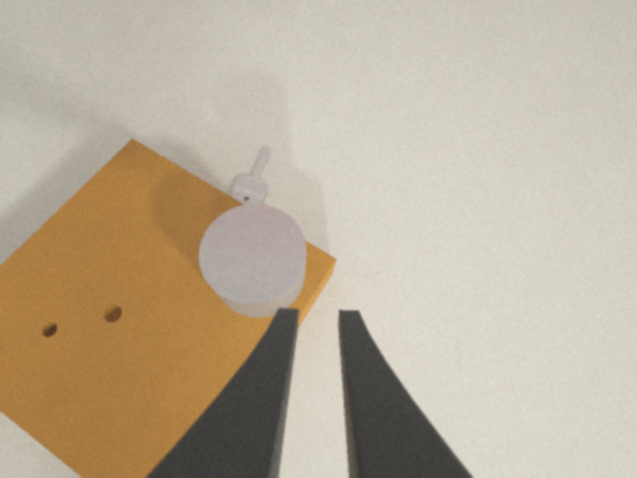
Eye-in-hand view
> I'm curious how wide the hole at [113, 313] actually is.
9 mm
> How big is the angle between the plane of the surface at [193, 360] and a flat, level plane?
0 deg
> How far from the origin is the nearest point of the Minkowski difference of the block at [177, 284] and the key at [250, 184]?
8 mm
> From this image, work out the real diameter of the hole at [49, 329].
7 mm
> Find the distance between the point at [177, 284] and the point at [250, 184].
92 mm
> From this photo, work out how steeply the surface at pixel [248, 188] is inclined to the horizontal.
0 deg
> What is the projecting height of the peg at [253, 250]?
35 mm
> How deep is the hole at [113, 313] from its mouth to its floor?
6 mm
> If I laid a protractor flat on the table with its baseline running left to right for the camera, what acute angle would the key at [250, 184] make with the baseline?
73 deg
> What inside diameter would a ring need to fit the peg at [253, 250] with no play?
51 mm
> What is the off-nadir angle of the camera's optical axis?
23 deg
